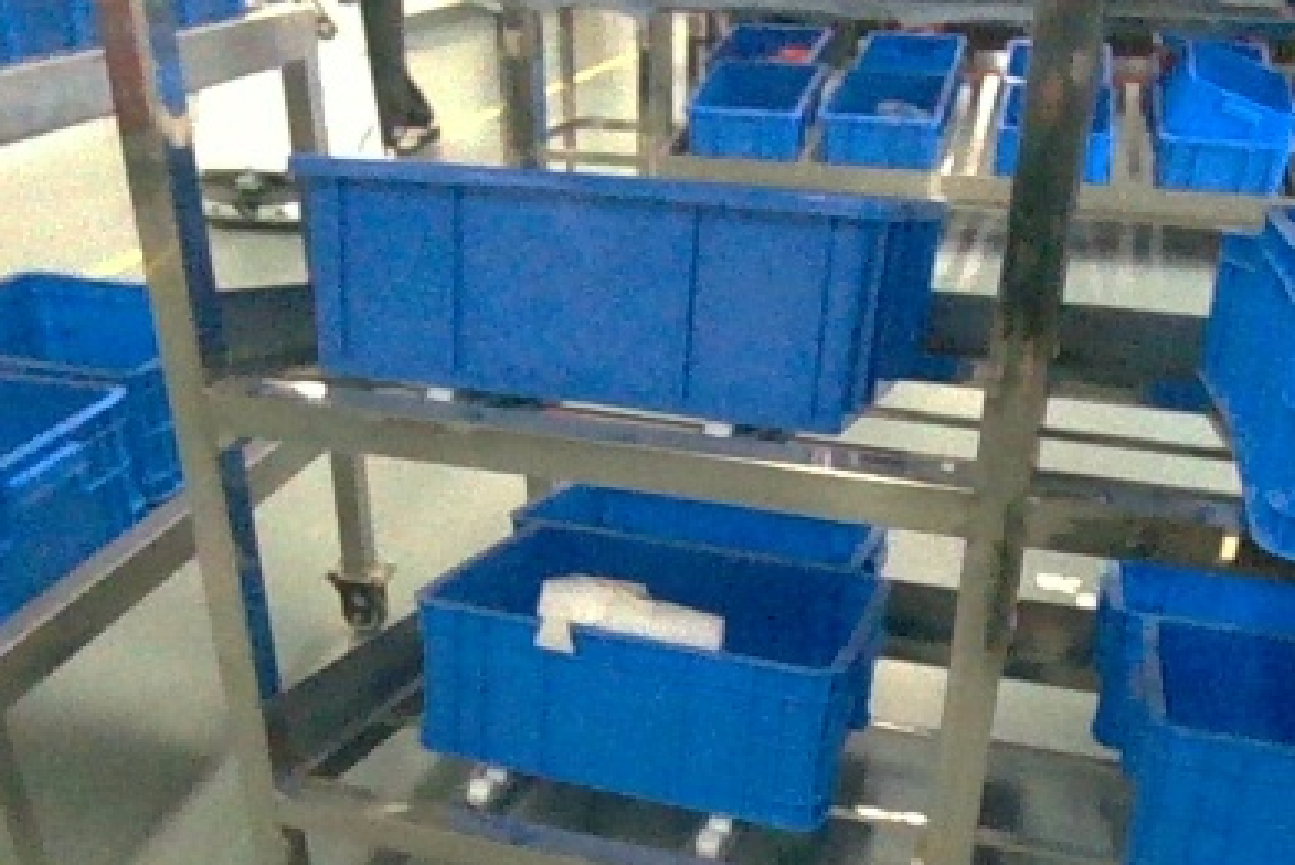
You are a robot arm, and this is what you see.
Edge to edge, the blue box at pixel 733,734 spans 0.41 metres.
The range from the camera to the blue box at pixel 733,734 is 1.24 metres.
